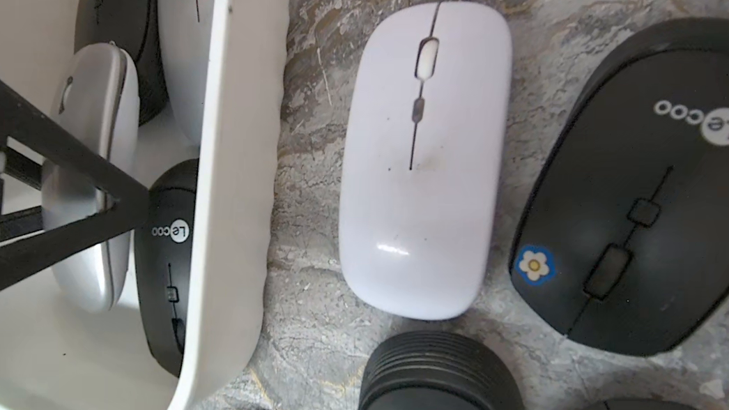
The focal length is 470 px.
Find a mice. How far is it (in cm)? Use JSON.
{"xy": [421, 159], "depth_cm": 16.6}
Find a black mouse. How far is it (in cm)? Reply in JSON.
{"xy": [677, 164], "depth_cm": 13.0}
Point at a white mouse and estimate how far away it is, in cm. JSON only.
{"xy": [97, 98], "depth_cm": 18.8}
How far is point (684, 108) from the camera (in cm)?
12.9
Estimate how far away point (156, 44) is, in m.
0.228
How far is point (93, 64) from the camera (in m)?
0.192
